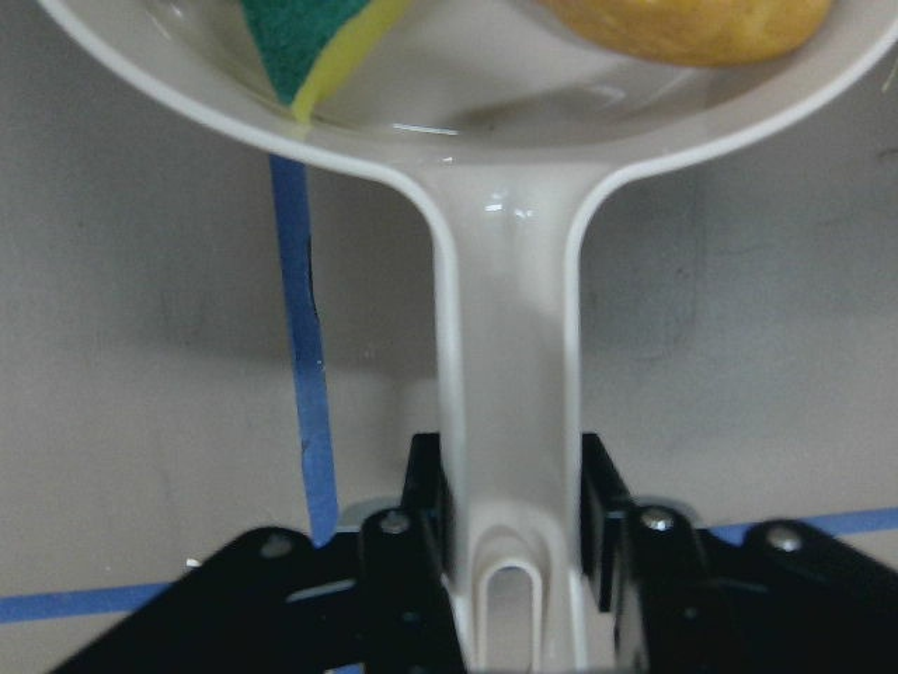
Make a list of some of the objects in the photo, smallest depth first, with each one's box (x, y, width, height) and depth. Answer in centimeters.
green yellow sponge: [241, 0, 170, 122]; 15.7 cm
blue tape: [271, 156, 69, 389]; 20.2 cm
blue tape: [0, 584, 168, 39]; 21.6 cm
blue tape: [710, 508, 188, 37]; 24.4 cm

